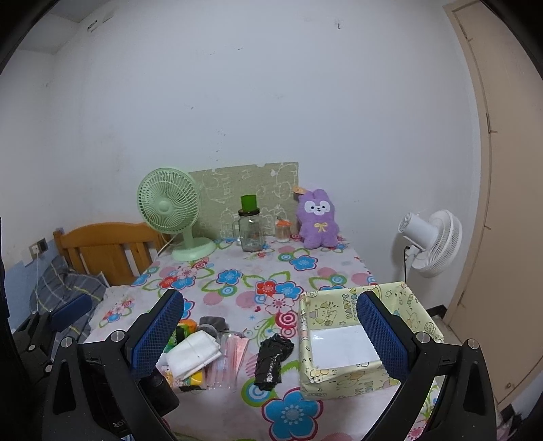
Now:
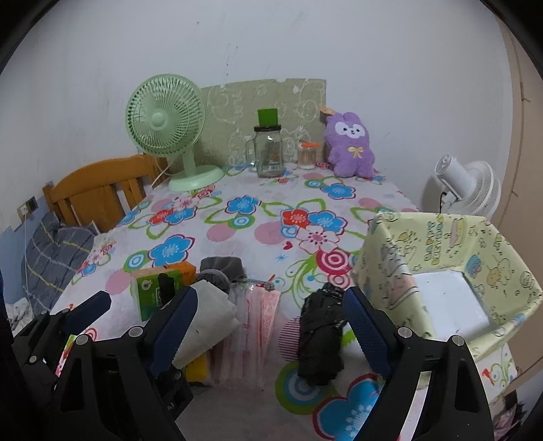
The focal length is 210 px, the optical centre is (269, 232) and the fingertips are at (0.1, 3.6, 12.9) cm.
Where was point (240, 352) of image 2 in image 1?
[221, 370]
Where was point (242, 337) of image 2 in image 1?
[222, 362]
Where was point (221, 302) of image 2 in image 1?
[210, 341]
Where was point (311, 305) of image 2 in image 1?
[263, 346]
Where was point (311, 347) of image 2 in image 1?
[261, 368]
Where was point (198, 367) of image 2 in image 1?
[197, 378]
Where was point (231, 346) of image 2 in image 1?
[216, 366]
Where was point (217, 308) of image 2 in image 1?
[208, 345]
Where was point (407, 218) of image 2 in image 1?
[324, 294]
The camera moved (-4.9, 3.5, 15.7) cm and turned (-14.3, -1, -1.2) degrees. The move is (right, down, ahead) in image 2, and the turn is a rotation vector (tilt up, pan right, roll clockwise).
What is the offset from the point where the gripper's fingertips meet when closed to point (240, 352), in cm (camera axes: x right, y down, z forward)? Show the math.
Same point in image 1: (221, 370)
Lens distortion: too large to triangulate
Depth ≈ 15.9 cm
Right of the camera ≈ -2.5 cm
Down from the camera ≈ 10.4 cm
From the fingertips = (right, down, depth) - fingertips = (-2.5, 10.4, 15.9) - (0.1, 3.6, 12.9) = (-2.6, 6.8, 3.0) cm
If I closed now, would that point be between the fingertips? no
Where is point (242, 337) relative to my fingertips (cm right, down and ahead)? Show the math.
Same point in image 1: (222, 362)
Lens distortion: too large to triangulate
Depth ≈ 17.0 cm
Right of the camera ≈ -2.5 cm
Down from the camera ≈ 9.4 cm
From the fingertips = (right, down, depth) - fingertips = (-2.5, 9.4, 17.0) - (0.1, 3.6, 12.9) = (-2.6, 5.8, 4.1) cm
If I closed now, would that point be between the fingertips? no
